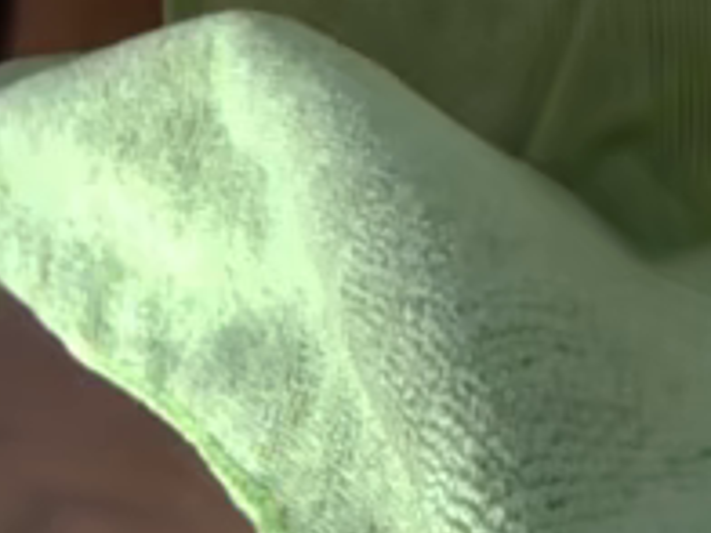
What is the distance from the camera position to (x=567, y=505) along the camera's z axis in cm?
8.8

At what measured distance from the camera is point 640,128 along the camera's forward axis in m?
0.206

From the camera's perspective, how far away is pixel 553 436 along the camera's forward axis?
97 mm

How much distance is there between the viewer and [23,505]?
40.7 centimetres

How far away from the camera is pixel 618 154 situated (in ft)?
0.685

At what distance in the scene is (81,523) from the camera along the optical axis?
0.376m

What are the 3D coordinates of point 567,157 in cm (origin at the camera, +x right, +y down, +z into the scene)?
(4.0, -2.1, 21.8)

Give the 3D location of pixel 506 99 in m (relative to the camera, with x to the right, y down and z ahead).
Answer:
(0.030, -0.033, 0.232)

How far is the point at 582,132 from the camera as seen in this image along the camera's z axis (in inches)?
8.49

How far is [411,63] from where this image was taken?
0.837ft

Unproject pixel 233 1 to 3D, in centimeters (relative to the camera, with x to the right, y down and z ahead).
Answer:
(-3.1, -7.0, 31.3)

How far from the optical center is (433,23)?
251 mm
